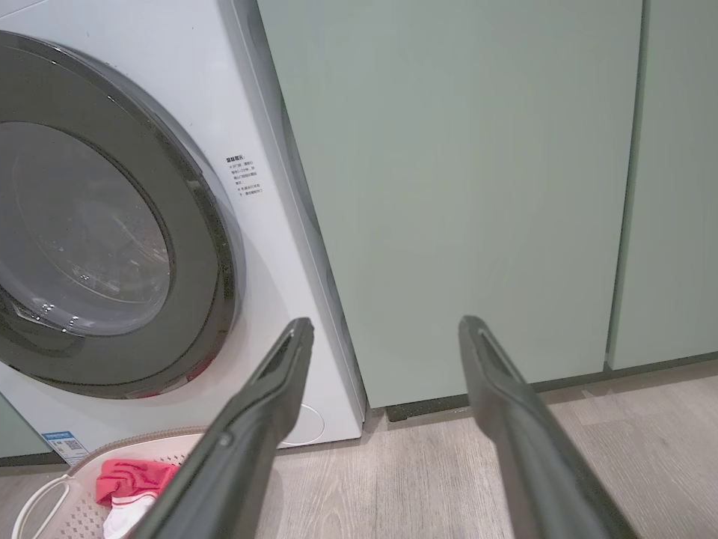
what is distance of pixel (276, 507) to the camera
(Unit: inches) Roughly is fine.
24 in
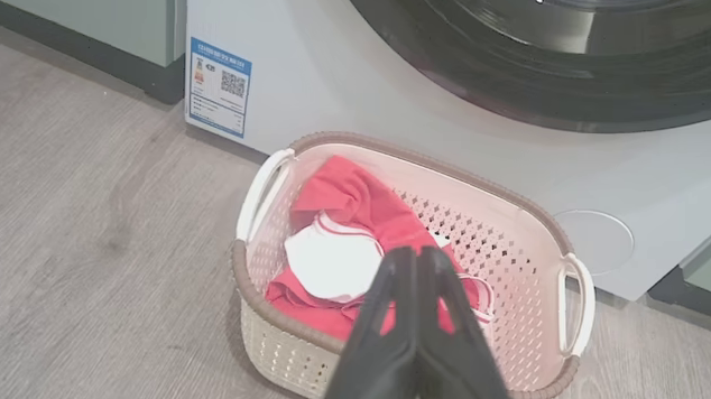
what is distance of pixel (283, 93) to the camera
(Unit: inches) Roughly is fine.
25 in
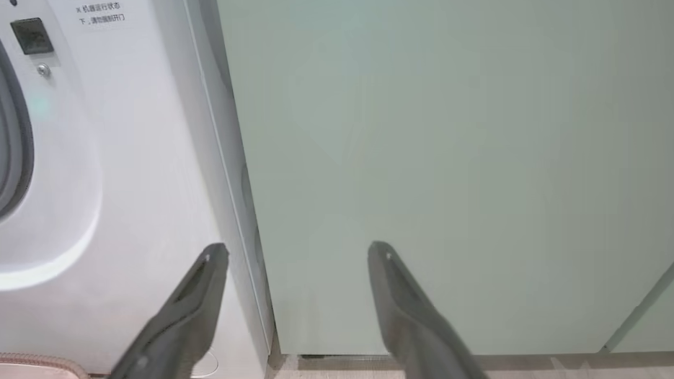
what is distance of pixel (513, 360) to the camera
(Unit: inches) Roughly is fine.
22 in
